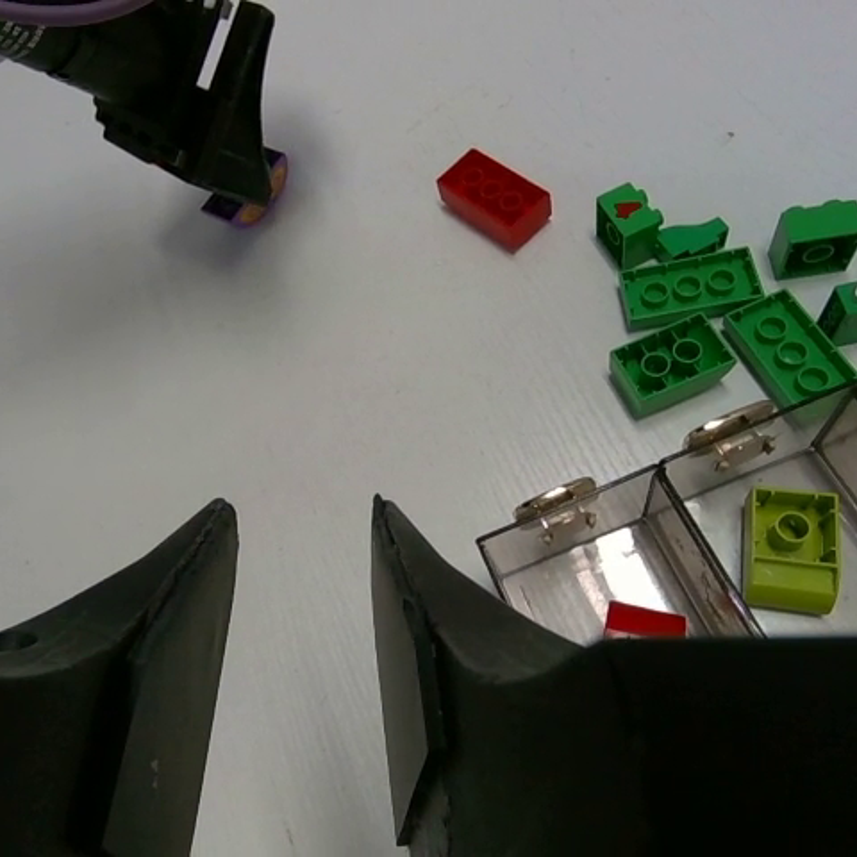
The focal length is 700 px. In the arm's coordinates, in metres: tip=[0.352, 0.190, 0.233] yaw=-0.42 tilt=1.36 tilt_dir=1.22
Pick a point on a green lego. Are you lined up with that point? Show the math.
Green lego: at (790, 570)
Spot straight below the gripper: (451, 668)
Gap right in the picture ≈ 0.146 m
Gap up in the picture ≈ 0.029 m
Picture right, in the arm's axes = (cos(yaw), sin(yaw)) = (cos(-0.42), sin(-0.42)) = (0.913, -0.408)
Picture up, in the arm's axes = (-sin(yaw), cos(yaw)) = (0.408, 0.913)
Move = gap right * picture right + gap up * picture up = 0.146 * (0.913, -0.408) + 0.029 * (0.408, 0.913) = (0.145, -0.033) m
Goal = tip + move = (0.352, 0.190) + (0.145, -0.033) = (0.497, 0.157) m
Distance to move = sqrt(0.145^2 + (-0.033)^2) = 0.149 m
Lined up (within 0.02 m)? 0.149 >= 0.02, so no
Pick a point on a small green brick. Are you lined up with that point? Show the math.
Small green brick: at (627, 222)
Spot straight below the gripper: (451, 668)
Gap right in the picture ≈ 0.114 m
Gap up in the picture ≈ 0.214 m
Picture right, in the arm's axes = (cos(yaw), sin(yaw)) = (cos(-0.42), sin(-0.42)) = (0.913, -0.408)
Picture up, in the arm's axes = (-sin(yaw), cos(yaw)) = (0.408, 0.913)
Move = gap right * picture right + gap up * picture up = 0.114 * (0.913, -0.408) + 0.214 * (0.408, 0.913) = (0.191, 0.149) m
Goal = tip + move = (0.352, 0.190) + (0.191, 0.149) = (0.543, 0.339) m
Distance to move = sqrt(0.191^2 + 0.149^2) = 0.242 m
Lined up (within 0.02 m)? 0.242 >= 0.02, so no
